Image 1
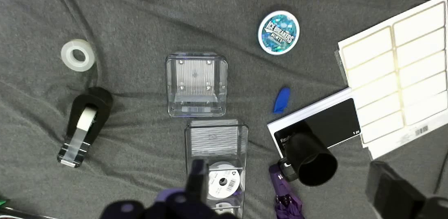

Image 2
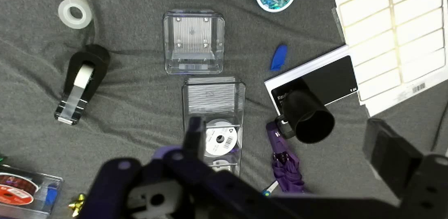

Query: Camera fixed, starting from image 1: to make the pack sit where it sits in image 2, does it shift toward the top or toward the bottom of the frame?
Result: toward the top
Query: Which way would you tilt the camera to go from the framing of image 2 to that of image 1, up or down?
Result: up
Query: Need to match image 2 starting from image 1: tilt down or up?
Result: down
